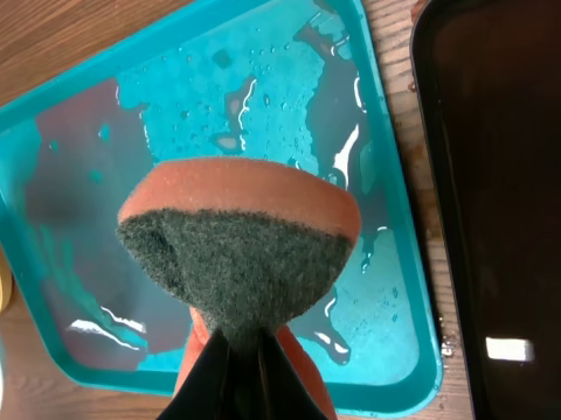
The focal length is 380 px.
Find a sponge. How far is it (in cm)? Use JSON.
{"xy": [239, 228], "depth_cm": 8.2}
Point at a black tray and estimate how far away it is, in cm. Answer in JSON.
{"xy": [517, 57], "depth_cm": 18.5}
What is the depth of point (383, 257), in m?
0.24
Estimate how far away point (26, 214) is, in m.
0.40
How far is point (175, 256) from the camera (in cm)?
8.8
